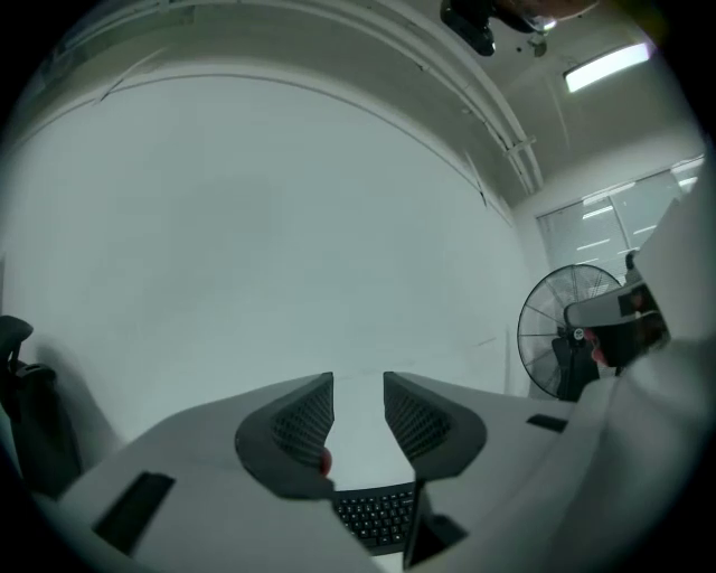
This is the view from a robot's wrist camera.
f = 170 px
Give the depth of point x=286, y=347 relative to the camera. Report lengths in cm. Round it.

Point x=286, y=347 has a depth from the camera of 30 centimetres.

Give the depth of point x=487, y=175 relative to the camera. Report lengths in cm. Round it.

Point x=487, y=175 has a depth from the camera of 148 centimetres.

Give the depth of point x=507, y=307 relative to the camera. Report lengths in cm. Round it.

Point x=507, y=307 has a depth from the camera of 95 centimetres.

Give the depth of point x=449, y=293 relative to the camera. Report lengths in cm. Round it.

Point x=449, y=293 has a depth from the camera of 59 centimetres.

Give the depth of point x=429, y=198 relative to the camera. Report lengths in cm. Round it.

Point x=429, y=198 has a depth from the camera of 65 centimetres.

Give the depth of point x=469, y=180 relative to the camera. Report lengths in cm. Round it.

Point x=469, y=180 has a depth from the camera of 102 centimetres.

